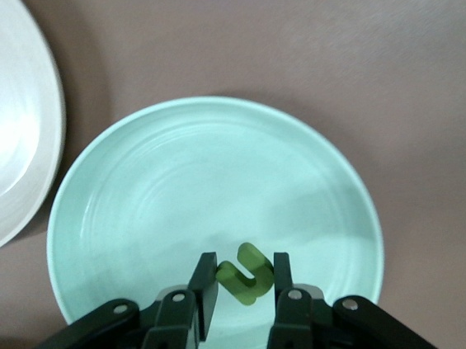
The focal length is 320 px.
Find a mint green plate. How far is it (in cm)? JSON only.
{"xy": [193, 176], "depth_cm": 20.4}
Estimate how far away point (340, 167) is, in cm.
18.1
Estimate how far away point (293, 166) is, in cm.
19.9
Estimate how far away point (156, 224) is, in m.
0.211
